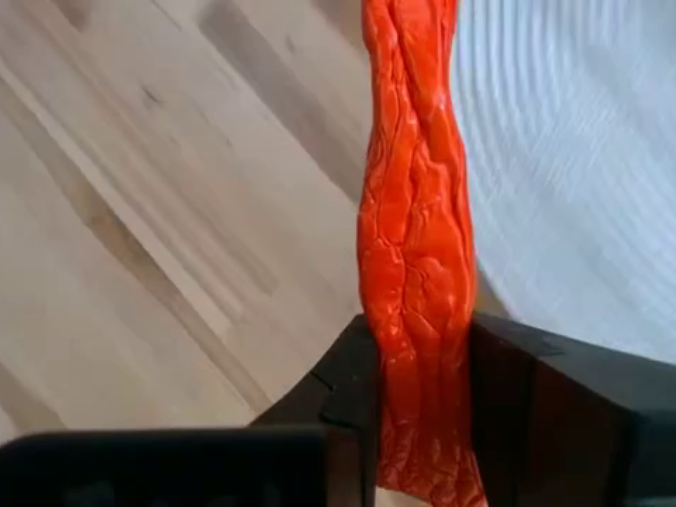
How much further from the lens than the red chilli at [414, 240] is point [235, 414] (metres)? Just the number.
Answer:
0.129
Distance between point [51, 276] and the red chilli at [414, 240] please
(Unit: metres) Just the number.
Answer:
0.216
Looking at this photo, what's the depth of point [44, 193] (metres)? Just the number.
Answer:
0.234
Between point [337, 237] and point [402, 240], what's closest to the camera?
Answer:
point [402, 240]
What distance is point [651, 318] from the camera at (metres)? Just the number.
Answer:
0.174
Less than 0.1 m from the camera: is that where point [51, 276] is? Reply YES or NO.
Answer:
NO
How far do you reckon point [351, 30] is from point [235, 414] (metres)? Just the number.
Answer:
0.180
